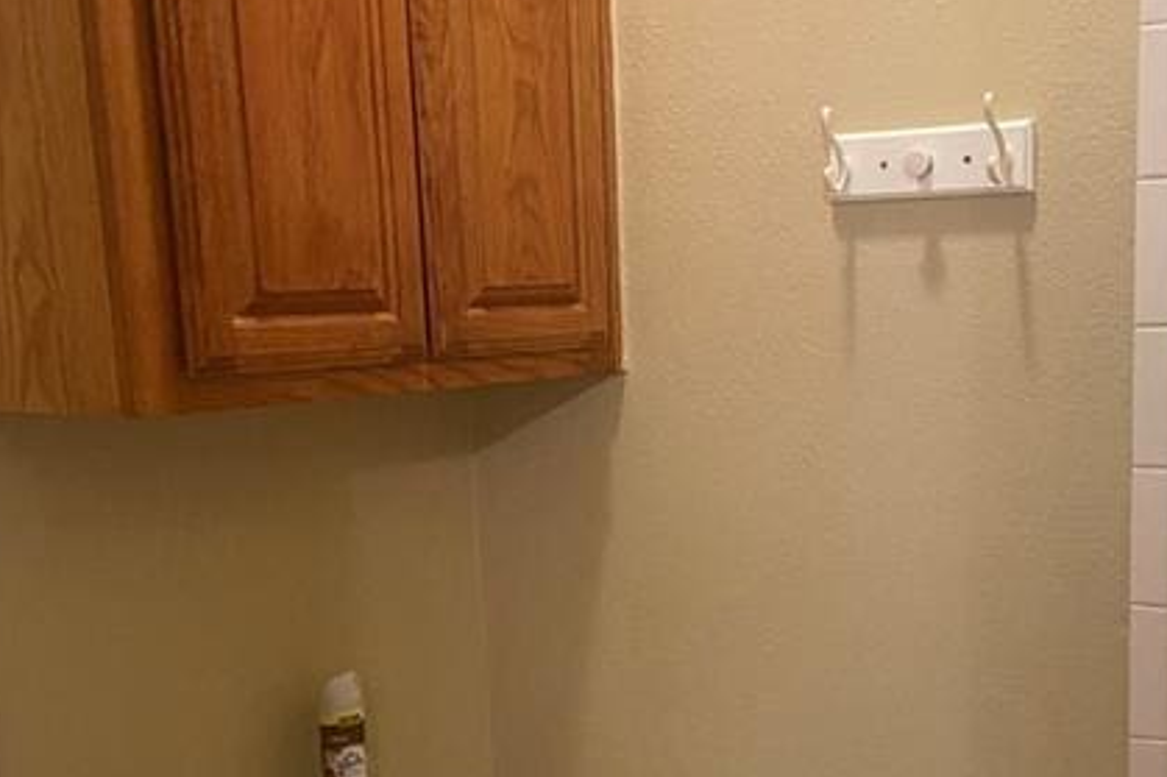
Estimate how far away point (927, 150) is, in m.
1.70
